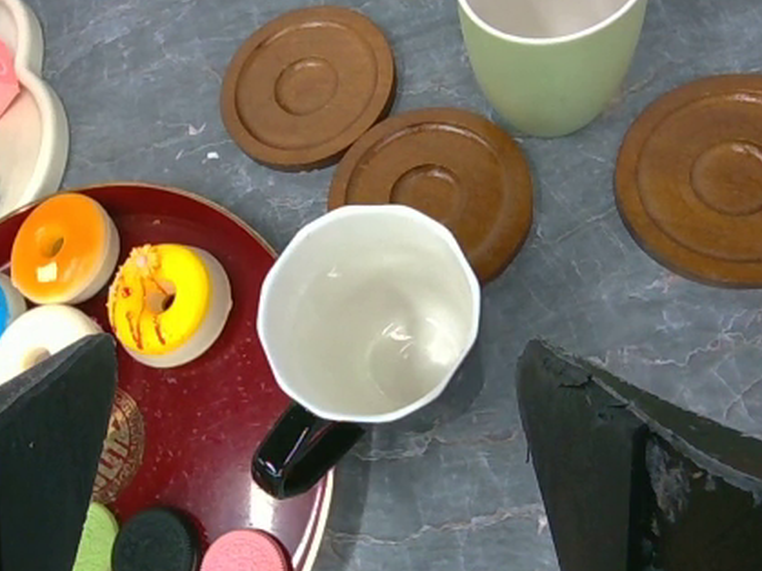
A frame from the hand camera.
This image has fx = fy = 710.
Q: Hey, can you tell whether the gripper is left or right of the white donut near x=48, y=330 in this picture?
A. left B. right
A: B
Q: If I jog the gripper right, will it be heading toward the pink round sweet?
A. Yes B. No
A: B
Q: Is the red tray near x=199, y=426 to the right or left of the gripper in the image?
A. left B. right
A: A
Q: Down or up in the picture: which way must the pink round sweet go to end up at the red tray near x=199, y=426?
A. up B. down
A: A
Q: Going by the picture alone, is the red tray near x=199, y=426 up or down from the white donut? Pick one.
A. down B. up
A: A
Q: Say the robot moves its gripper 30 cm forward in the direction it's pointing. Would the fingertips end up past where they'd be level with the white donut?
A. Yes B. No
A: A
